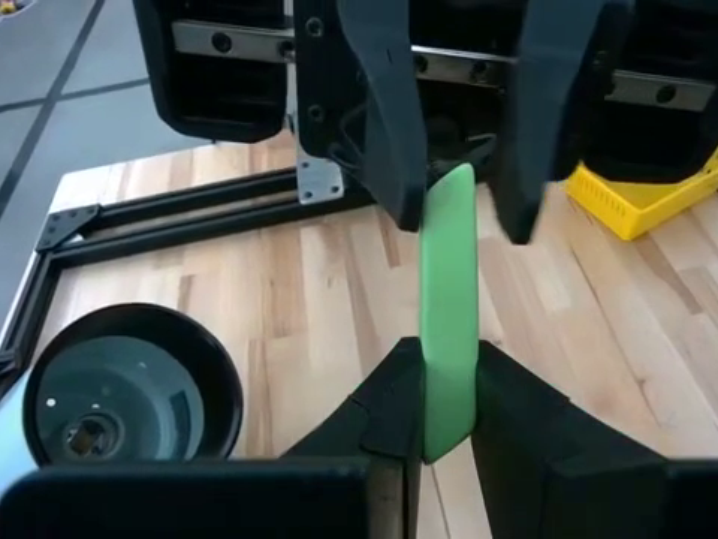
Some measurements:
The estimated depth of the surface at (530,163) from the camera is 10.8cm.
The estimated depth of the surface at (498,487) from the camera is 7.8cm.
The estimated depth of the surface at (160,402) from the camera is 36.0cm.
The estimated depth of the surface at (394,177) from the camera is 10.7cm.
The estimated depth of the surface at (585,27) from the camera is 12.7cm.
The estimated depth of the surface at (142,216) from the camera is 59.3cm.
